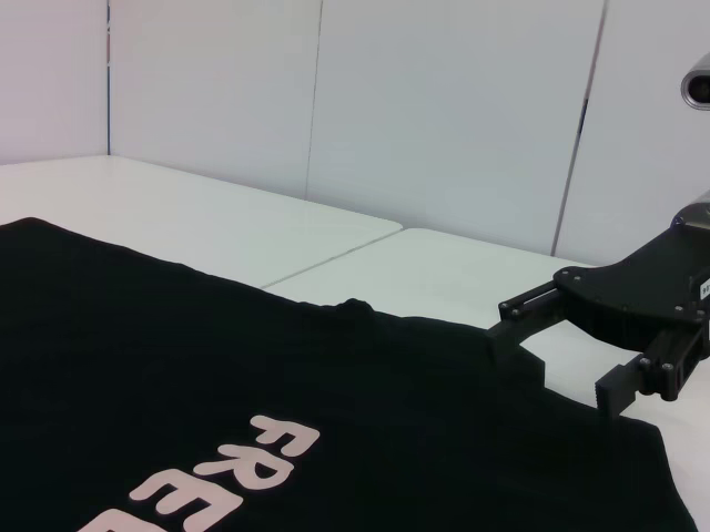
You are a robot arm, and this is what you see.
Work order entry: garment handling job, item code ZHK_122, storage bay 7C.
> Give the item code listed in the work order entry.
The item code is ZHK_122.
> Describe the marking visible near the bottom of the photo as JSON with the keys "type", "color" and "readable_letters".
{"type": "printed lettering", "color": "pale pink", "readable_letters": "FRE"}
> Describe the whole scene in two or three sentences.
A large piece of black fabric, which looks like a shirt, is spread over a white tabletop, with pale pink lettering near the bottom of the view. A black two-fingered gripper reaches in from the right over the edge of the fabric. Plain white panels stand behind the table.
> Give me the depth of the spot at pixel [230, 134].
The camera is 1025 millimeters from the spot at pixel [230, 134].
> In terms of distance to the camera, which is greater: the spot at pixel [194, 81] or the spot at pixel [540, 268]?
The spot at pixel [194, 81] sits farther back.
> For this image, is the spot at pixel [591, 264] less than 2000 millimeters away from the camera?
Yes.
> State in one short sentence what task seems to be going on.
A robot seems to be handling a black garment, perhaps to fold or flatten it.
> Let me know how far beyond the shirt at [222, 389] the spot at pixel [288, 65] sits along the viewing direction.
Looks like 502 millimeters.
